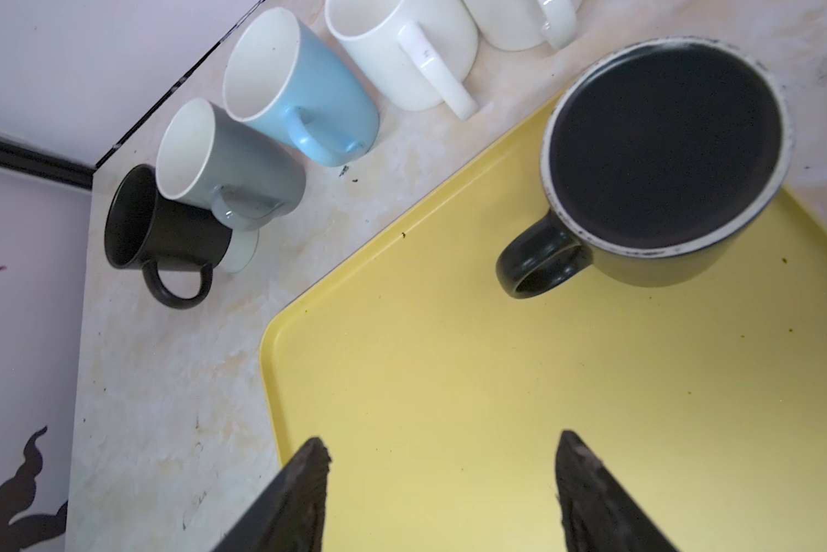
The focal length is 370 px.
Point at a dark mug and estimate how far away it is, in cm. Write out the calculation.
Pixel: (663, 157)
Edges: (606, 57), (660, 259)
Size in the image = √((660 - 606)² + (259 - 57)²) = 209 px
Physical size ≈ 8.0 cm
Distance from the camera = focal length × physical size / size in the image = 370 × 8.0 / 209 = 14.2 cm
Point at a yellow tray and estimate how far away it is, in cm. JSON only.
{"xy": [498, 385], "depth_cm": 24.4}
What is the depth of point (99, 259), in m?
0.590
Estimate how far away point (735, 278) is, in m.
0.193
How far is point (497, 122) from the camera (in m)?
0.284
